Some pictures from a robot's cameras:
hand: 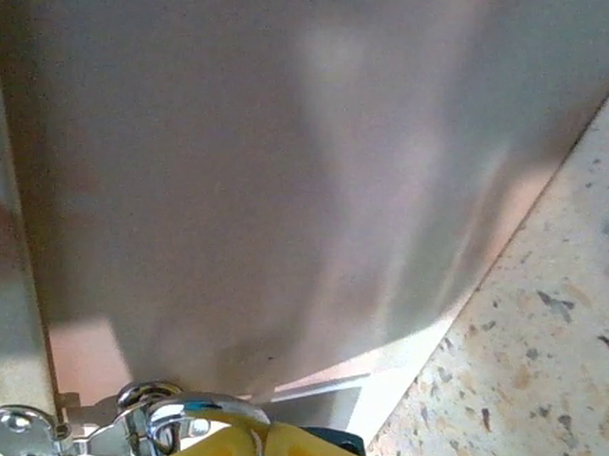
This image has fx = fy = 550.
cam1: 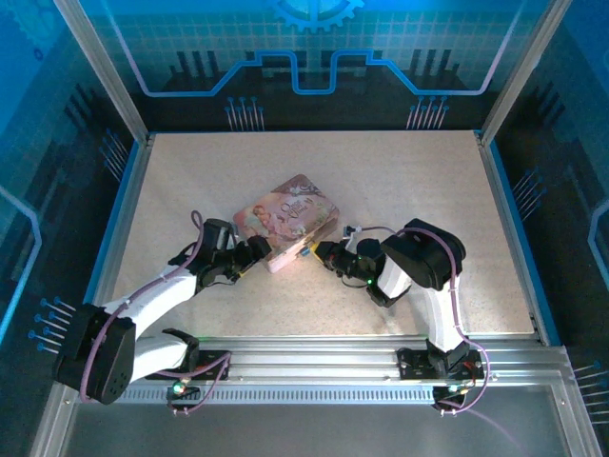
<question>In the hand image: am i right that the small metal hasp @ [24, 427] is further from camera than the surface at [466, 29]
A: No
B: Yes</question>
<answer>B</answer>
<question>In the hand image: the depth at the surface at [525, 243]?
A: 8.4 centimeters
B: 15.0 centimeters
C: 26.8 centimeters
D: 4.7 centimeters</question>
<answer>A</answer>
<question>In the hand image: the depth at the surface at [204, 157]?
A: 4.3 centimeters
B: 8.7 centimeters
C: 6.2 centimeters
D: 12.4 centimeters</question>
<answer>C</answer>
